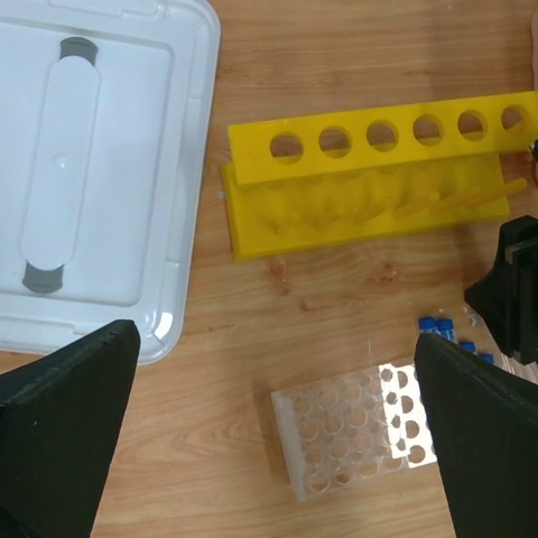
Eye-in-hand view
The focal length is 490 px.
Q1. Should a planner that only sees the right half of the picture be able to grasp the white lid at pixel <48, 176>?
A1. no

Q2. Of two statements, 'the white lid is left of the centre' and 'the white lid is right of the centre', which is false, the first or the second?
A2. the second

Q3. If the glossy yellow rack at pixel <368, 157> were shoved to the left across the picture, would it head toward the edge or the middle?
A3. the middle

